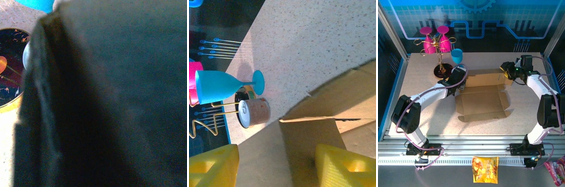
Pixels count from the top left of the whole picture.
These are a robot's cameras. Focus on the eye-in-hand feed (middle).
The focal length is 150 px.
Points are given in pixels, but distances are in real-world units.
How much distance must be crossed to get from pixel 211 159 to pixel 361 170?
0.070 meters

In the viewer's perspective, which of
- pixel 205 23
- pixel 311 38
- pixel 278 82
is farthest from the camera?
pixel 205 23

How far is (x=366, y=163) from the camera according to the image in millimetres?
68

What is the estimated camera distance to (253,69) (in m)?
0.476

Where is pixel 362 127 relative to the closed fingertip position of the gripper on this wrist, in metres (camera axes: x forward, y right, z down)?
(0.127, 0.116, 0.012)

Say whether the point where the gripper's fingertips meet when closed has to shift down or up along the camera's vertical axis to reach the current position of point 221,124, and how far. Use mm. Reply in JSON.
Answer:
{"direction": "down", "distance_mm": 137}

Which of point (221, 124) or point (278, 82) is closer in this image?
point (278, 82)

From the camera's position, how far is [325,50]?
0.260 metres

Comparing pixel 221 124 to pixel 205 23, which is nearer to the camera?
pixel 205 23

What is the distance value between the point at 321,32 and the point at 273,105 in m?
0.217

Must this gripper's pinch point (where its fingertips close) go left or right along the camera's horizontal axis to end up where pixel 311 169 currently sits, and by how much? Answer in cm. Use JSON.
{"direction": "right", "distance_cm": 2.1}

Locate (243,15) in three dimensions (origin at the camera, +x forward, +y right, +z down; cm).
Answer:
(41.3, -10.8, -21.6)

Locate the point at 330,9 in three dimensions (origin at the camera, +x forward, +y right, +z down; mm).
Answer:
(244, 76, -133)

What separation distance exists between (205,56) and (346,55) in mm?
505

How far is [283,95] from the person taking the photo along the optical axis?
366 mm

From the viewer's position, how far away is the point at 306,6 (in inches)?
11.12

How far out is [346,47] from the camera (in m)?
0.231

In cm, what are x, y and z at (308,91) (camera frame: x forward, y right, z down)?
(29.8, 5.0, -0.4)

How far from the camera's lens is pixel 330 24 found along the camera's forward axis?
24.7 centimetres

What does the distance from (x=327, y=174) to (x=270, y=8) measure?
39.2cm

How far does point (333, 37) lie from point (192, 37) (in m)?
0.407

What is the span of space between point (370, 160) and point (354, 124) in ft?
0.528

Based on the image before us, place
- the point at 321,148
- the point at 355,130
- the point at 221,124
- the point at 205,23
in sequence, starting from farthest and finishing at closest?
the point at 221,124, the point at 205,23, the point at 355,130, the point at 321,148

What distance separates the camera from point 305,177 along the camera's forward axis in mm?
88

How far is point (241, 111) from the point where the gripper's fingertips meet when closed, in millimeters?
351

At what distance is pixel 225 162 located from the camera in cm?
7.1

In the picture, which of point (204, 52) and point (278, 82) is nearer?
point (278, 82)
